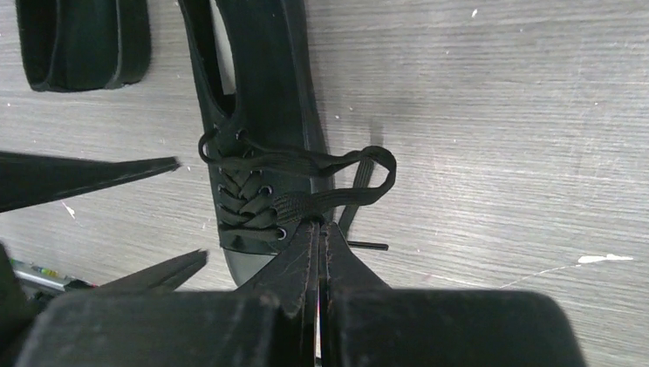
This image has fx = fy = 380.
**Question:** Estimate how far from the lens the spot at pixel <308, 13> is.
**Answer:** About 0.243 m

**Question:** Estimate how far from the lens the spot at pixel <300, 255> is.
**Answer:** About 0.100 m

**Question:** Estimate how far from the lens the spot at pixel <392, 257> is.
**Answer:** About 0.283 m

